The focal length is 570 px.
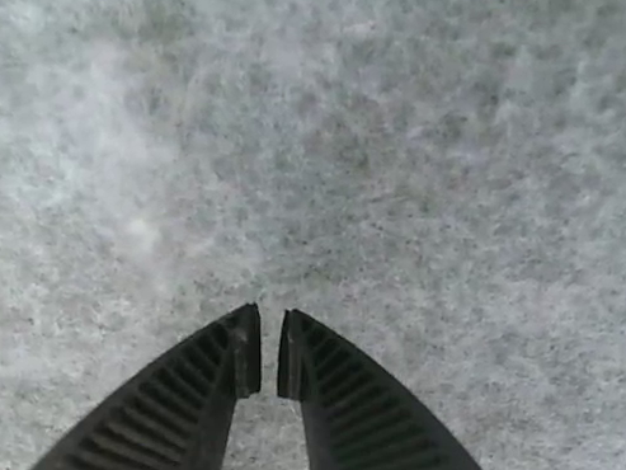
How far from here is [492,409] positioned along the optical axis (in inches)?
5.86

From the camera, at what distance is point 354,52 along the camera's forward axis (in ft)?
0.365

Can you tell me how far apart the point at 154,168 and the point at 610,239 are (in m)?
0.101

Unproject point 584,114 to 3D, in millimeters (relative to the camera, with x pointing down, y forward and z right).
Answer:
(-24, 116, 54)

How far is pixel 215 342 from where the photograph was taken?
0.116 metres

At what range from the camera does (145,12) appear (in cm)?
10.9

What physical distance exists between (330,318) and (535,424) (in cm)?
6.2

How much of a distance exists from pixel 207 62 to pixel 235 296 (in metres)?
0.054

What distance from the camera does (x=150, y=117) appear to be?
0.117 meters

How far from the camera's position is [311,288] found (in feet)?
0.440

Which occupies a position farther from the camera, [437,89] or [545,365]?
[545,365]

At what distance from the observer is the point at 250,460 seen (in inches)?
6.14

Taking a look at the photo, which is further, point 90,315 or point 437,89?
point 90,315

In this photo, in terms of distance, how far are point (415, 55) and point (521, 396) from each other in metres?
0.090

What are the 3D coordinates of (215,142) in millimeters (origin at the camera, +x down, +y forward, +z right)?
(-19, 119, -20)

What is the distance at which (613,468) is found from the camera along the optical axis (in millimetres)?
157

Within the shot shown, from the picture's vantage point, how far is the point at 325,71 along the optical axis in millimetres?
113

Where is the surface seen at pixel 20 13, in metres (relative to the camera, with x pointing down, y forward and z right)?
(-0.043, 0.109, -0.056)

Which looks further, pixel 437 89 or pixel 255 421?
pixel 255 421

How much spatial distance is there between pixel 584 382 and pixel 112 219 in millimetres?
121

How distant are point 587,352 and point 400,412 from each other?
6.8 centimetres
